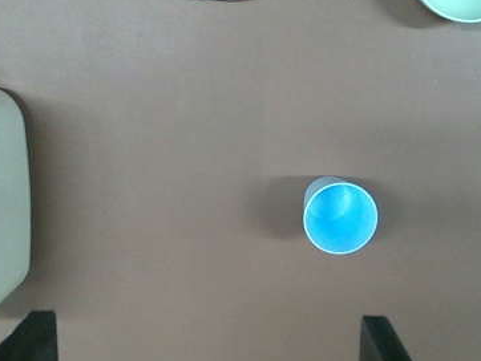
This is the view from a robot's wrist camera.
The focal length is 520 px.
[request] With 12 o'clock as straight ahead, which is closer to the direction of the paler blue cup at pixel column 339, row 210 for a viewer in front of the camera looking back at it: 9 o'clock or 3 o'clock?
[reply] 9 o'clock
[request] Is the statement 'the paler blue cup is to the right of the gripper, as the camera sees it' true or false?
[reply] true
